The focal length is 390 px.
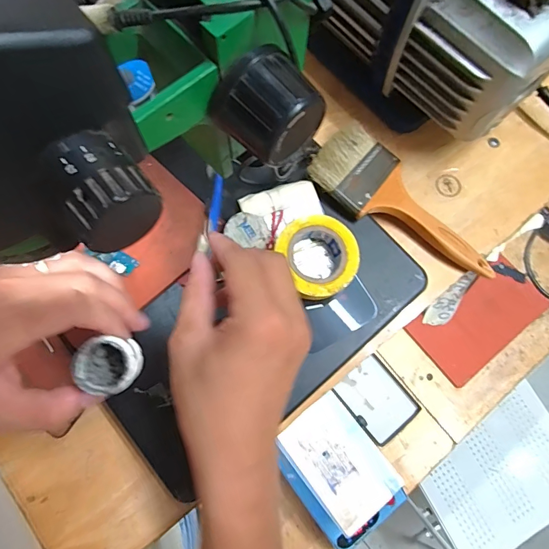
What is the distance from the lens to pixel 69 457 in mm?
297

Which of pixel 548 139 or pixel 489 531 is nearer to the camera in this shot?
pixel 548 139

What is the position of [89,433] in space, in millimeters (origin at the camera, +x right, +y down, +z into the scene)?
(-142, 122, 303)

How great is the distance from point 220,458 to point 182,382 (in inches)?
1.78

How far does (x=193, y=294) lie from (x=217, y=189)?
0.105m

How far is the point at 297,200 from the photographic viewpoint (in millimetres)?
328

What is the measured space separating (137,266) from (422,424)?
57.9 cm

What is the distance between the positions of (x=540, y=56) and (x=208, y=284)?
0.264 m

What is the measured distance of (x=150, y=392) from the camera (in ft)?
0.964

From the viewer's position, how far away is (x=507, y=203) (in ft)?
1.203

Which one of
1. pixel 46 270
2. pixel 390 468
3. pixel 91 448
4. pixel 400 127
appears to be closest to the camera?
pixel 46 270

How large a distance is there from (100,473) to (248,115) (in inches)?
10.83

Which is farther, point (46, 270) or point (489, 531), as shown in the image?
point (489, 531)

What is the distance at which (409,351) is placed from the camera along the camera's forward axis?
71.4cm

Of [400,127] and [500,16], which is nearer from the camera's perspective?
[500,16]

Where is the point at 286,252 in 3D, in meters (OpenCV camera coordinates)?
(0.009, -0.017, 0.296)

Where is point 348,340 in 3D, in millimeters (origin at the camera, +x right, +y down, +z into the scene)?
(58, 52, 310)

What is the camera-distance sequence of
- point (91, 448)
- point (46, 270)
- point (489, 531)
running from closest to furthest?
point (46, 270), point (91, 448), point (489, 531)

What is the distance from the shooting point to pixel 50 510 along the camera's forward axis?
286 mm

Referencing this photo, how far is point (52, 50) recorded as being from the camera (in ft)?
0.349

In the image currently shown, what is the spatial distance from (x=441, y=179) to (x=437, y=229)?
61mm

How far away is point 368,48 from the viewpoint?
0.339 meters

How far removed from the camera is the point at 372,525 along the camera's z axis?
1.919 ft
